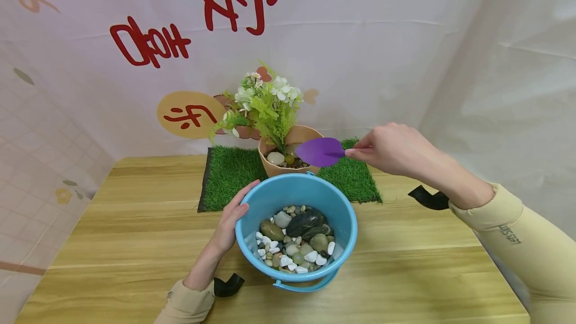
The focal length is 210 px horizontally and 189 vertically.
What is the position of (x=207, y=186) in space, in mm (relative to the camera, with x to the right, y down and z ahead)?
(-229, 81, 605)

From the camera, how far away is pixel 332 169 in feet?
2.148

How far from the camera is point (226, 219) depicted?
1.176 ft

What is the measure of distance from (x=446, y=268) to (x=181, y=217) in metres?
0.645

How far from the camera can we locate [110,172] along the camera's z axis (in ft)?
2.103

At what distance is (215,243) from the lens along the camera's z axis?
0.361m

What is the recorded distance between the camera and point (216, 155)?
0.671m

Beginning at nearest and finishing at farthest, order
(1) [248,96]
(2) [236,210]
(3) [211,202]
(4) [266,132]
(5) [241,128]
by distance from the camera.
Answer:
(2) [236,210] < (1) [248,96] < (4) [266,132] < (3) [211,202] < (5) [241,128]

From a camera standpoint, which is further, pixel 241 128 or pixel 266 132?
pixel 241 128

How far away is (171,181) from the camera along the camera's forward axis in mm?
623

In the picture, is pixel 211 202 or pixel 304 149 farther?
pixel 211 202

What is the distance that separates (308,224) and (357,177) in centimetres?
25.7

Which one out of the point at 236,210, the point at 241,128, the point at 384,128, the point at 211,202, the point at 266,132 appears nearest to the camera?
the point at 384,128

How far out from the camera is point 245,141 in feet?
2.306

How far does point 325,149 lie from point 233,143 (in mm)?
370

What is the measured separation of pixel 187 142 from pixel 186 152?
0.053m

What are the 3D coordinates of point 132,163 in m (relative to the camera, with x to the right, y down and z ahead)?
(-0.492, 0.008, 0.670)

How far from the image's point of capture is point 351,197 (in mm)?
592

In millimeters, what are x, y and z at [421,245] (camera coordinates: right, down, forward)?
(329, 227, 515)

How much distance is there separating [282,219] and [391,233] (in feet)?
0.932

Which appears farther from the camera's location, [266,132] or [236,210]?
[266,132]

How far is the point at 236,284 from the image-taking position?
1.268 ft

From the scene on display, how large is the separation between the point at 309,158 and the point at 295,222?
0.529 ft
